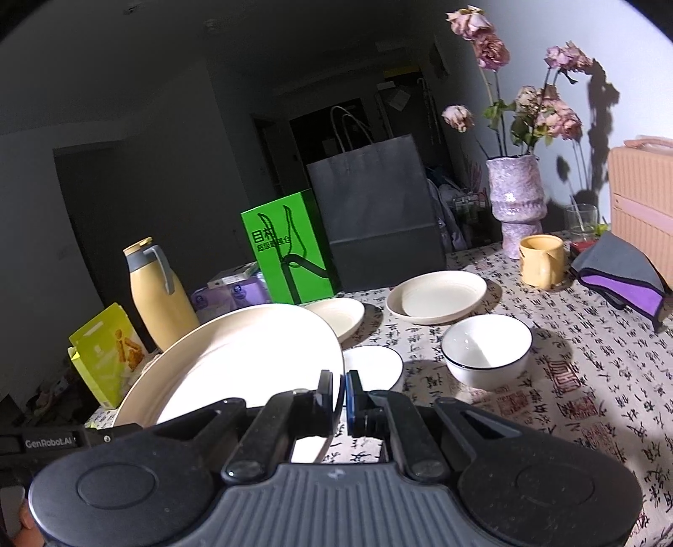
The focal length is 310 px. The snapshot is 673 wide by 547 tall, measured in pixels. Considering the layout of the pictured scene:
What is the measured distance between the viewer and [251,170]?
3.06 meters

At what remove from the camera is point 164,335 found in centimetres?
72.3

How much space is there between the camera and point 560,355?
0.35m

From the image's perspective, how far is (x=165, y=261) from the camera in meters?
0.67

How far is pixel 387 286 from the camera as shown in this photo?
74.7 centimetres

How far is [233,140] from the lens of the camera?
271.1 centimetres

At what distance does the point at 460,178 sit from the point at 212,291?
104.28 inches

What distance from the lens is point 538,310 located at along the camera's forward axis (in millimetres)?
453

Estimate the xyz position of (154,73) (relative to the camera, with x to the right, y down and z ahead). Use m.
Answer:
(-1.924, -2.423, 2.170)

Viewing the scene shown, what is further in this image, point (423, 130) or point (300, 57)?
point (300, 57)

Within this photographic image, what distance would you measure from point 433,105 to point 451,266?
9.140 ft

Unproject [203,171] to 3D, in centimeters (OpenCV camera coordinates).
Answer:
(-134.2, -133.4, 273.6)

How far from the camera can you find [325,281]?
789mm

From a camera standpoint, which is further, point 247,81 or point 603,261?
point 247,81

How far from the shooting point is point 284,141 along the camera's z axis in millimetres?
4176

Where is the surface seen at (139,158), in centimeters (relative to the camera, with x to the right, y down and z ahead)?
(-220.2, -160.9, 268.1)

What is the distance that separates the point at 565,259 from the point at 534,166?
0.22 m

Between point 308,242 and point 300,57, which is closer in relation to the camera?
point 308,242

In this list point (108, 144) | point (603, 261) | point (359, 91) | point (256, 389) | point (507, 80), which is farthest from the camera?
point (359, 91)

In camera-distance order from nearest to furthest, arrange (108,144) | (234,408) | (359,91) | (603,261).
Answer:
(234,408) → (603,261) → (108,144) → (359,91)

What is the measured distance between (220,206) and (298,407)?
3186 millimetres

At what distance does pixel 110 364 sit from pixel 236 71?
149.03 inches

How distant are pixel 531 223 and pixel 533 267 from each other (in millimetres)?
169
